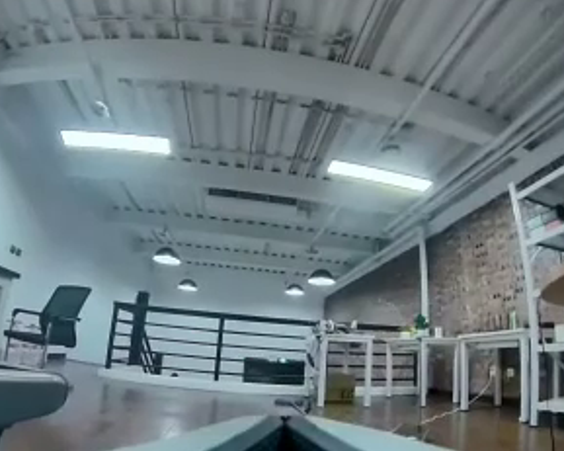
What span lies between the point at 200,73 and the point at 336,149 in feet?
6.30

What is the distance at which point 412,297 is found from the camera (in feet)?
14.64

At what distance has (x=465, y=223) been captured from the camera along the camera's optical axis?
358.5 centimetres

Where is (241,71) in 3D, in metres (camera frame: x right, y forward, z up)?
(-0.334, 2.325, 1.268)

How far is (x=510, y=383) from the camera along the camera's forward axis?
2304 mm

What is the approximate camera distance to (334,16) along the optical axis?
2.14 meters

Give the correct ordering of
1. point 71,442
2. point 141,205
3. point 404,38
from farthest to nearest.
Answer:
point 141,205
point 404,38
point 71,442

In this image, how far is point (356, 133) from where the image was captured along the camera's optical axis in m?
3.36

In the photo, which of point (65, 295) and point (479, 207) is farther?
point (479, 207)

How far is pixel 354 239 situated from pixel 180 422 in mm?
4629

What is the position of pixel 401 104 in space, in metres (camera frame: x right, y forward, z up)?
(1.046, 2.487, 1.102)

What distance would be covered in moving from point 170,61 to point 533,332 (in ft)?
11.65

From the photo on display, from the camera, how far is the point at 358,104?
2.54 m

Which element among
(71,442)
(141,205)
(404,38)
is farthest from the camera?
(141,205)

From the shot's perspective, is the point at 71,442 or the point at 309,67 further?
the point at 309,67

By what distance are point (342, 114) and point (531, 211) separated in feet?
7.37

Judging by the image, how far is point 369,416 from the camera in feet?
7.05

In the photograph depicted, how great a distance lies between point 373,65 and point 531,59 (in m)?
1.47

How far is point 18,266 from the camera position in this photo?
2.96 metres

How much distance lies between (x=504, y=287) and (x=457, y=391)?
4.196 ft

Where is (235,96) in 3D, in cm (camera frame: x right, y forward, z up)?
(-48.1, 298.1, 133.9)

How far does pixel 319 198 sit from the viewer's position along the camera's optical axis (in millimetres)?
4158
